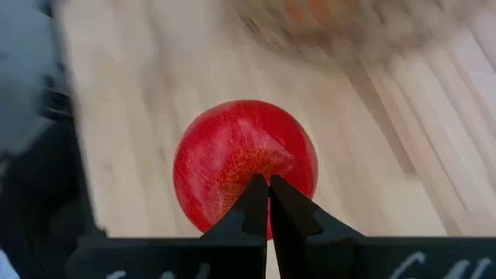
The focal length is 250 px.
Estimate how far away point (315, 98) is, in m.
0.33
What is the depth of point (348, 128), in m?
0.31
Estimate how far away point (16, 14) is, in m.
0.55
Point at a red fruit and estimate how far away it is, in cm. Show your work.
Pixel: (245, 139)
Edges: (174, 180), (307, 137)
Apparent size = √((307 - 174)² + (180 - 137)²) = 140 px
Real size ≈ 7.4 cm
Distance from the camera = focal length × real size / apparent size = 250 × 7.4 / 140 = 13.2 cm
